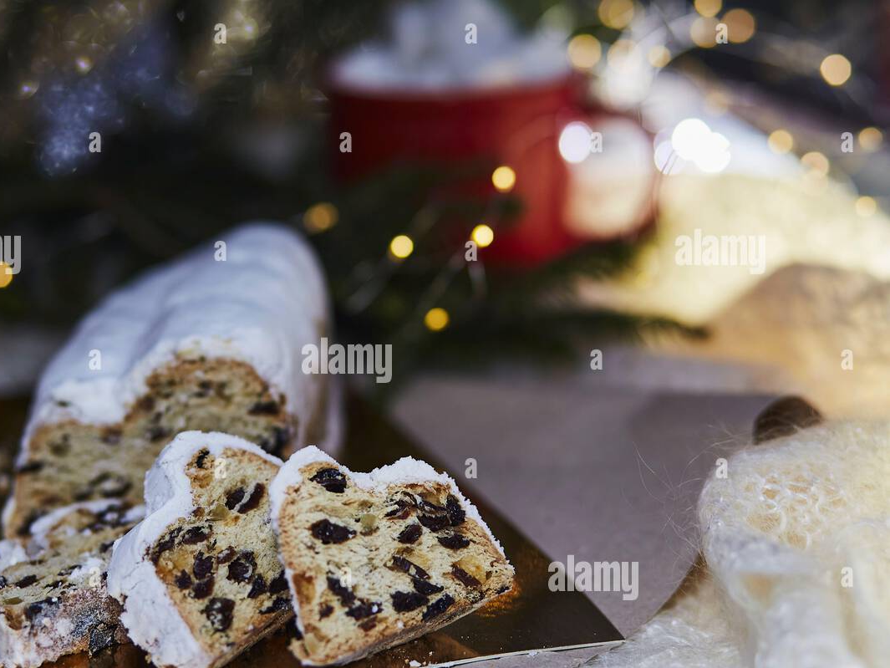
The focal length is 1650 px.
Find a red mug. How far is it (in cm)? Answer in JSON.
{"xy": [487, 140], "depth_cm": 62.4}
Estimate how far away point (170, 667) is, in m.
0.44
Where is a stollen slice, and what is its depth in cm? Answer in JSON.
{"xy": [202, 557], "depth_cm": 45.3}
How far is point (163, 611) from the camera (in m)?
0.44
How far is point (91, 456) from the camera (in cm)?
52.1
